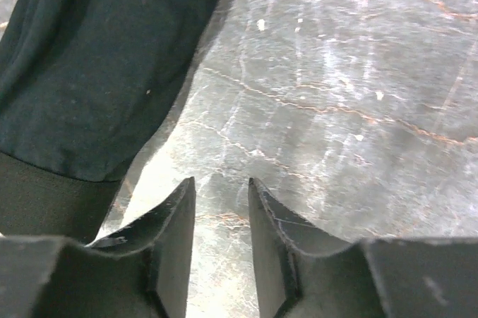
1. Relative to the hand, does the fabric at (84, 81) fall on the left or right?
Pretty sure it's left.
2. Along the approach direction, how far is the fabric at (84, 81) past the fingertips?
Looks like 3.4 centimeters.
